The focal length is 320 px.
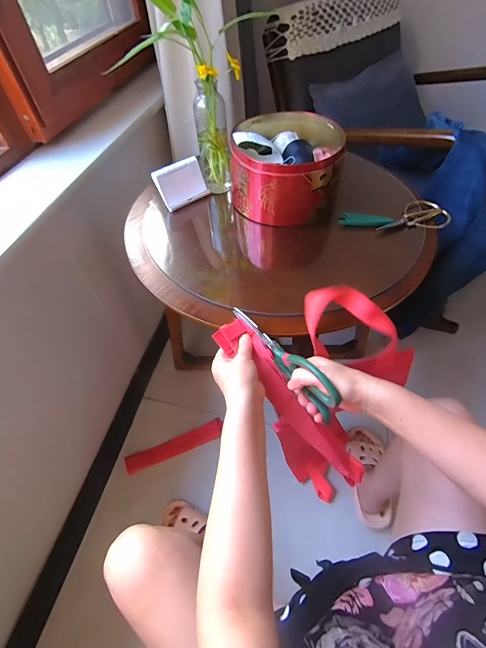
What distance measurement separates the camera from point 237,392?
1.247 ft

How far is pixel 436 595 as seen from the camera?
0.965ft

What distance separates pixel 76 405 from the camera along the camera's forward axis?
806mm

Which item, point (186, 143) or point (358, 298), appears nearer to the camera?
point (358, 298)

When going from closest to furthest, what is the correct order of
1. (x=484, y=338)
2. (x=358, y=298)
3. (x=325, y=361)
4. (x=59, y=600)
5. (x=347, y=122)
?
(x=325, y=361)
(x=358, y=298)
(x=59, y=600)
(x=347, y=122)
(x=484, y=338)

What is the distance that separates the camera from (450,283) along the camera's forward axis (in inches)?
34.83

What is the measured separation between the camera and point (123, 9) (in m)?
0.882

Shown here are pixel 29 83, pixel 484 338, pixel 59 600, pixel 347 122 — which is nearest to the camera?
pixel 29 83

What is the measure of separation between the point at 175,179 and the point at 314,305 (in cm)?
39.2

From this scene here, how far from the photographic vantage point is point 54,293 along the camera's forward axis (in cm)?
67.1

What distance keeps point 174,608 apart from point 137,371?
2.177 ft

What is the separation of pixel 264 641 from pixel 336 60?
4.415 ft

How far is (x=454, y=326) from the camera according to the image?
0.990 m

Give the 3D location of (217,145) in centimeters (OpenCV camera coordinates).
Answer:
(-4.9, -34.0, 60.8)

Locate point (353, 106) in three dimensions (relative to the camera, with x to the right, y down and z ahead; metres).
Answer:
(0.370, -0.725, 1.070)

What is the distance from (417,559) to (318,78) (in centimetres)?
120.1

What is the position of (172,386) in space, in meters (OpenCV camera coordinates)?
(-0.236, 0.210, 1.075)

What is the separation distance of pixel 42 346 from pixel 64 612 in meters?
0.617

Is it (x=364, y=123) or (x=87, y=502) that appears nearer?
(x=87, y=502)

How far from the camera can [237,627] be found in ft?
0.862

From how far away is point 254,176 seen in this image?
1.785ft

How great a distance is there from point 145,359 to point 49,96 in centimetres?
68.6

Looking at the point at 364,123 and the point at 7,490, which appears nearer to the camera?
the point at 7,490
